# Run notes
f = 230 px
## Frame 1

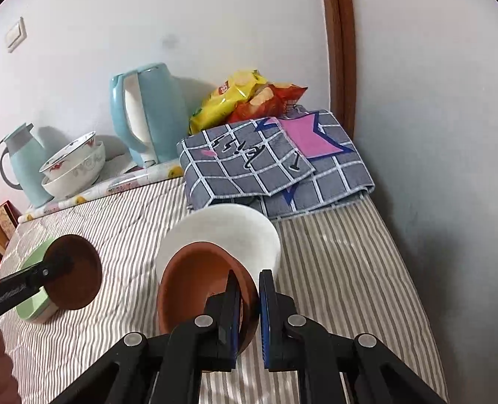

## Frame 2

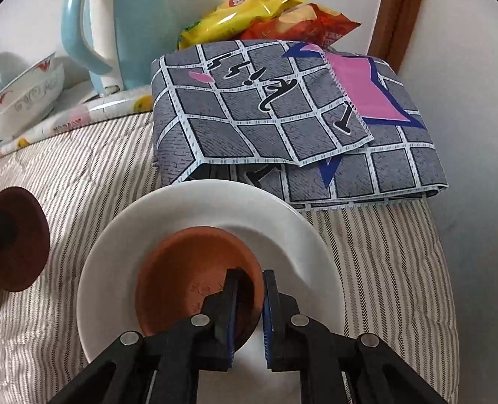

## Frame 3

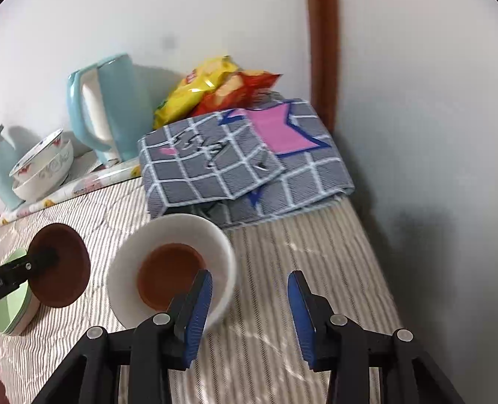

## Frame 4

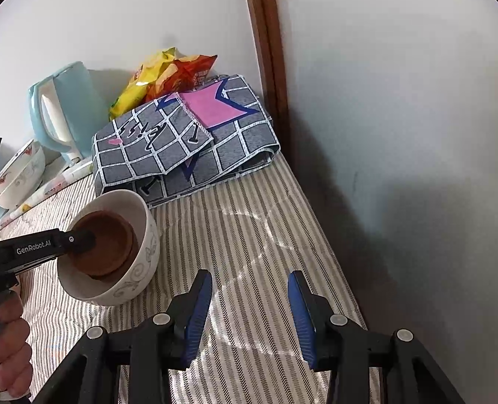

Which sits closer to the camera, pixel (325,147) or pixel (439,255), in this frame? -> Pixel (439,255).
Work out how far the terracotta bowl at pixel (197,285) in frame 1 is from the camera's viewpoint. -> Approx. 12.6 centimetres.
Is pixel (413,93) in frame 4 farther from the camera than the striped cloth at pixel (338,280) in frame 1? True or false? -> False.
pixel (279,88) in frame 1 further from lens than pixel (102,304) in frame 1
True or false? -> True.
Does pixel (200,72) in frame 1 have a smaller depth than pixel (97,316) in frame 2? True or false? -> False.
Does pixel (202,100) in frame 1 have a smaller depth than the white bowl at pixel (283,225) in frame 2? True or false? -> False.
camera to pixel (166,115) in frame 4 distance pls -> Approx. 30.5 centimetres.
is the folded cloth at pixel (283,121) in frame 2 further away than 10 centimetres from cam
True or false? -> True.
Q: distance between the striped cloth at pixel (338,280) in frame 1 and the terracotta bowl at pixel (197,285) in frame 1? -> Approx. 16.9 centimetres.
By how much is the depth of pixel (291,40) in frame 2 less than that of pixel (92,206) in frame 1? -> 21.1 centimetres.
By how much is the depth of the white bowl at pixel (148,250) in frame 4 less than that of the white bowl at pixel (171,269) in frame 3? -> 3.2 centimetres.
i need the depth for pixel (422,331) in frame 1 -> Approx. 16.1 centimetres.
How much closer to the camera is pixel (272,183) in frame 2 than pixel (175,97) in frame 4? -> 12.7 centimetres.
